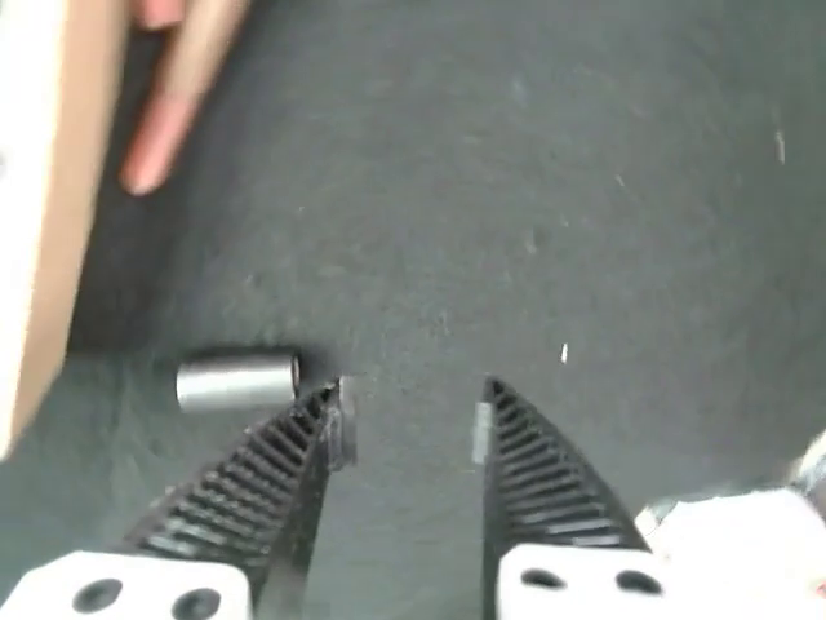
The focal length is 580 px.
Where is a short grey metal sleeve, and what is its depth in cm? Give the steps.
Pixel: (256, 380)
Edge pixels: (176, 385), (299, 379)
Size in pixels = sqrt((299 - 176)**2 + (385 - 379)**2) = 123 px
True size ~ 4.0 cm
Depth = focal length * true size / size in pixels = 580 * 4.0 / 123 = 18.9 cm
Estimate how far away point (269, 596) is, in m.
0.077
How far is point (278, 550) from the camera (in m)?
0.084
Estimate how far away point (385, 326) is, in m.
0.194
